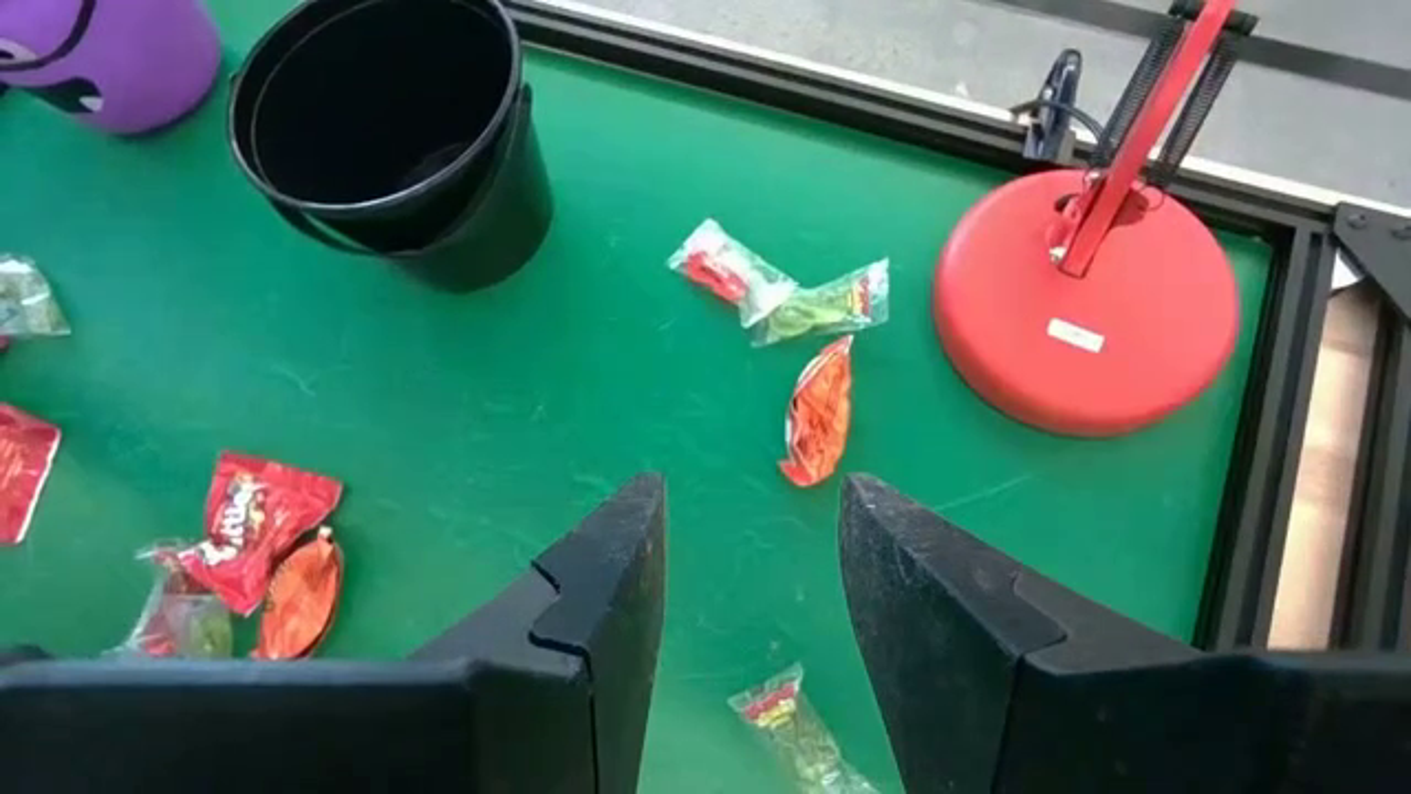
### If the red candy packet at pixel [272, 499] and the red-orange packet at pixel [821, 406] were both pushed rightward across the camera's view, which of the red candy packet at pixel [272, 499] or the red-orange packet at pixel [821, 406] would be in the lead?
The red-orange packet.

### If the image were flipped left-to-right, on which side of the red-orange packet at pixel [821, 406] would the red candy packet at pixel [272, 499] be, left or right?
Right.

